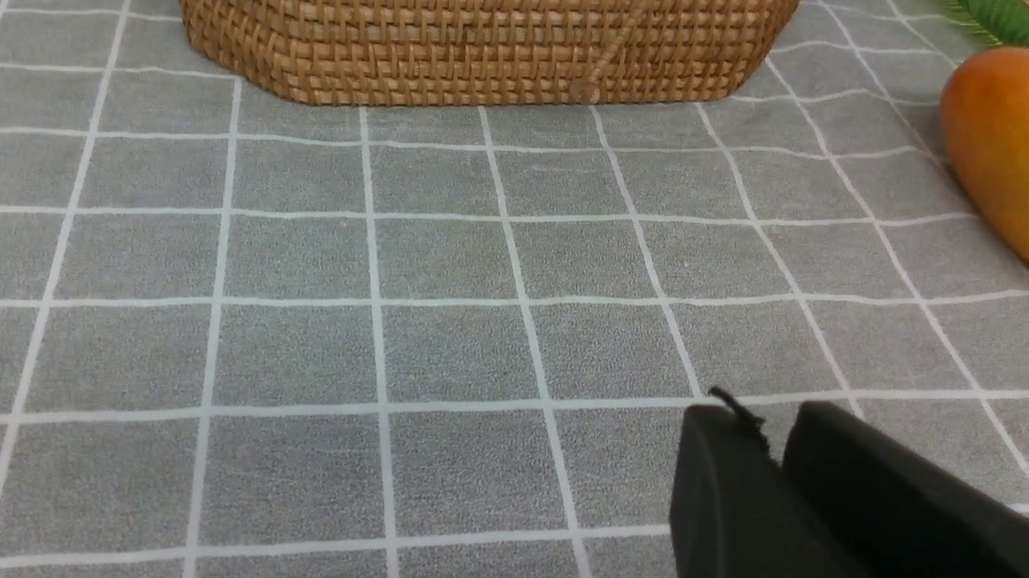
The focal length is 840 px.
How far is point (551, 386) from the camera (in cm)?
25.1
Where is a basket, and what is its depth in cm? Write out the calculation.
Location: (489, 1)
Opposite edges: (180, 6), (796, 6)
Apparent span = 796 - 180 = 616 px
Actual span ≈ 25.4 cm
Depth = focal length × actual span / apparent span = 840 × 25.4 / 616 = 34.6 cm
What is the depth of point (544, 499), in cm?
22.4
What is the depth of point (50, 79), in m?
0.323
